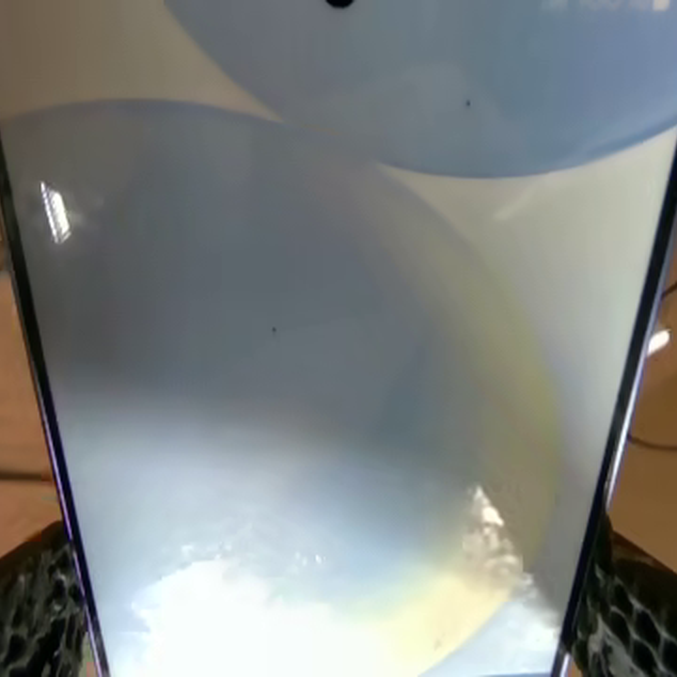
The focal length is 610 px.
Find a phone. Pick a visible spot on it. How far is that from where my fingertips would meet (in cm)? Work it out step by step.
Where the fingertips would meet: pixel (337, 556), depth ≈ 9.5 cm
Phone: pixel (339, 190), depth ≈ 6.8 cm
Ahead = object depth - fingertip depth = 6.8 - 9.5 = -2.7 cm
Right of the fingertips ≈ 0.0 cm
Down from the fingertips ≈ -5.0 cm
Distance = sqrt(ahead^2 + right^2 + down^2) = sqrt((-2.7)^2 + 0.0^2 + (-5.0)^2) = 5.7 cm
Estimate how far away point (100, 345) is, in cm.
7.4
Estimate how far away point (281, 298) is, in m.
0.073
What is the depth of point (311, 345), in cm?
7.5
